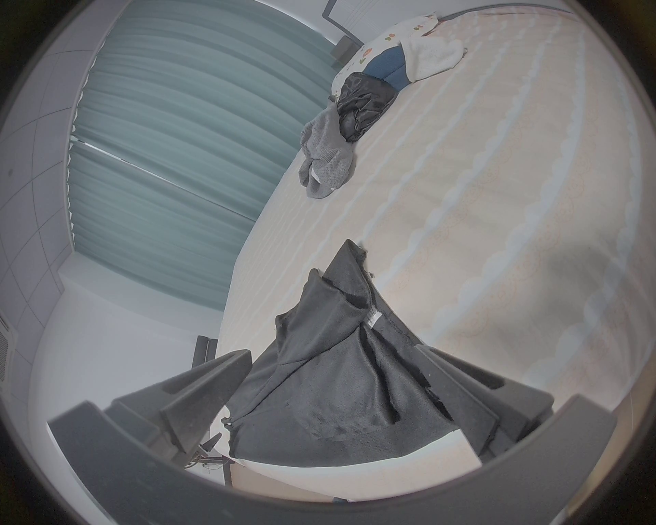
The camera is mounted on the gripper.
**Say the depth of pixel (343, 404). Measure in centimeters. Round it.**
15 centimeters.

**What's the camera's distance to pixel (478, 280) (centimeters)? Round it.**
11 centimeters.

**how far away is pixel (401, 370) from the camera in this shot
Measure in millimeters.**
128 millimeters.

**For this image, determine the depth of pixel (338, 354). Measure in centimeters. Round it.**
19 centimeters.

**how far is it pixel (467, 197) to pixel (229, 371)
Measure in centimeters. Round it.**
22 centimeters.

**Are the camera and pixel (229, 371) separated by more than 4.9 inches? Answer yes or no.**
No.

